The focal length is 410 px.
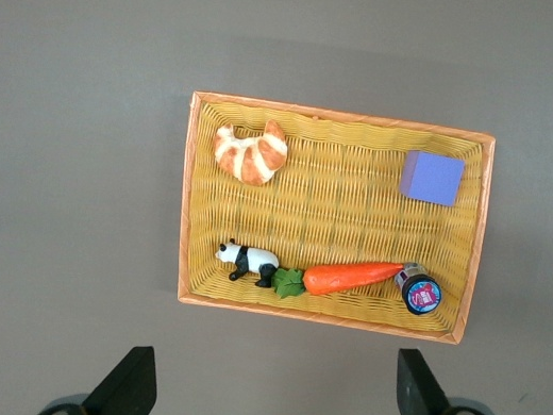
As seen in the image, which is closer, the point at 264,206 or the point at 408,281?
the point at 408,281

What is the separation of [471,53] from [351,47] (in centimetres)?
16.7

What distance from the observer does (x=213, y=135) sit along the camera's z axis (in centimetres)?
57.5

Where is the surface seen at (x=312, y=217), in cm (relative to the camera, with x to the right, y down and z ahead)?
(5.2, 1.5, 59.8)

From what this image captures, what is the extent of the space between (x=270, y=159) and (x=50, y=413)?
18.15 inches

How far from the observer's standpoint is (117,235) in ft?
2.079

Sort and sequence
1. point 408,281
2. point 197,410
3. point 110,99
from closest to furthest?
point 408,281 → point 110,99 → point 197,410

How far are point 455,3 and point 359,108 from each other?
0.190 meters

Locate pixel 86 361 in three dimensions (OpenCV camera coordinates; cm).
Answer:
(-30.0, 24.3, 66.2)

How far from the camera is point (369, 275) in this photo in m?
0.574

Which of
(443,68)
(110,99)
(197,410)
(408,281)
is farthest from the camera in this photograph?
(197,410)

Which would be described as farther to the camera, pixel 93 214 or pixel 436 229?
pixel 93 214

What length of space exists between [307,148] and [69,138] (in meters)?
0.350

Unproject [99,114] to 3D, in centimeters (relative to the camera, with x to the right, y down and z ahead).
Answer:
(-25.6, -13.5, 61.6)

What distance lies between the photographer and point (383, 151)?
578 mm

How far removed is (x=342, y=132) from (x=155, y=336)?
0.420m

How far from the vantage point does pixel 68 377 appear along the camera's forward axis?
0.667 m

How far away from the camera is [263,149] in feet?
1.804

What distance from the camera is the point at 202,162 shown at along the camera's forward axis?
57.0 cm

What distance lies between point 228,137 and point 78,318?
37.3cm

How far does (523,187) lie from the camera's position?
0.570 metres

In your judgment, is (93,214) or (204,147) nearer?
(204,147)

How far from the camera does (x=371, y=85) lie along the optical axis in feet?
1.888
